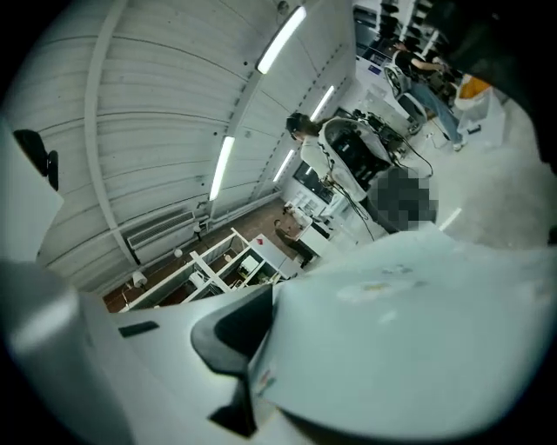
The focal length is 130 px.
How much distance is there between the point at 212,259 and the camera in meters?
2.547

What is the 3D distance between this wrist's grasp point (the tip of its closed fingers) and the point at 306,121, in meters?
1.059

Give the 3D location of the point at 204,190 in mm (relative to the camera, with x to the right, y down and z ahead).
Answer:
(-1578, -618, 2518)

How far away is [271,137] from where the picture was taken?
121.58 inches

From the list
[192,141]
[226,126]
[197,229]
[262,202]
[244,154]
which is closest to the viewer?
[192,141]

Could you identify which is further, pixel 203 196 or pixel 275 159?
pixel 275 159

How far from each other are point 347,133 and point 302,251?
10.116 feet

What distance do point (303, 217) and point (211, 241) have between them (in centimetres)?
251.5

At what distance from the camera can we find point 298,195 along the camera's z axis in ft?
15.842

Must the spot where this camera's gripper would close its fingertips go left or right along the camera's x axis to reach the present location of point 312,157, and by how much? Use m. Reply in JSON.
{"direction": "right", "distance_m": 0.238}

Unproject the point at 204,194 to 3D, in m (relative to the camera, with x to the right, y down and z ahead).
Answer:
(-1.608, -0.561, 2.608)

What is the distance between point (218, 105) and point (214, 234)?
9.080 feet

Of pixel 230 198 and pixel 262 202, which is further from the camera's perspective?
pixel 262 202

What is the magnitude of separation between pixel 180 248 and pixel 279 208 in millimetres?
3839

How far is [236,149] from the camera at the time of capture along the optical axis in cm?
243.5

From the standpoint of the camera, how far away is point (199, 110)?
130.1 cm

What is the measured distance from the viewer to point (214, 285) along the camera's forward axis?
218.0 cm

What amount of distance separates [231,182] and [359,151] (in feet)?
9.937

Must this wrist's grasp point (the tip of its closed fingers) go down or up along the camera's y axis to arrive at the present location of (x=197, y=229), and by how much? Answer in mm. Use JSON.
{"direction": "down", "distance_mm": 146}

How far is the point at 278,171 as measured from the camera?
4.149 metres

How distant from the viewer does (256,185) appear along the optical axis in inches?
170.63

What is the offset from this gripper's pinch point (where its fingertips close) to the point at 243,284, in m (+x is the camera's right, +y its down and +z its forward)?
(-0.581, 1.022, 1.893)

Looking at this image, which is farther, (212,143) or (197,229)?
(197,229)

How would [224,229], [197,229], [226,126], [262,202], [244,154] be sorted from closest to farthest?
[226,126] → [197,229] → [244,154] → [224,229] → [262,202]

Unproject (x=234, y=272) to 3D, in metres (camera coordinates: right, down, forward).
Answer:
(-0.929, 1.108, 2.567)

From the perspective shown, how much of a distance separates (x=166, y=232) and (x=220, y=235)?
1425 mm

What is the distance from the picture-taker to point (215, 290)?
85.45 inches
